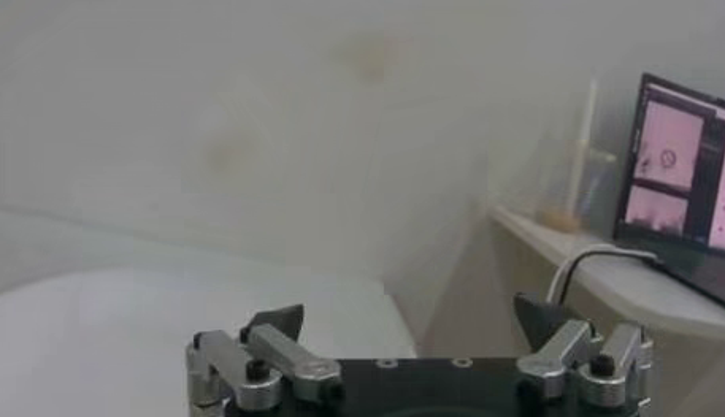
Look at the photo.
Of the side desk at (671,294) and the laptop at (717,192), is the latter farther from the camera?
yes
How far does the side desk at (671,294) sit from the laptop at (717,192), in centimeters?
Straight line: 33.0 cm.
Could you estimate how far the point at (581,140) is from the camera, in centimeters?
Close to 71.5 cm.
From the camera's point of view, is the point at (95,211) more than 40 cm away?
yes
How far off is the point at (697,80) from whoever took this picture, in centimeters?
Estimated at 78.3 cm.
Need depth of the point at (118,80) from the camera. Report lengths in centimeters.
Somewhere near 66.4 cm.
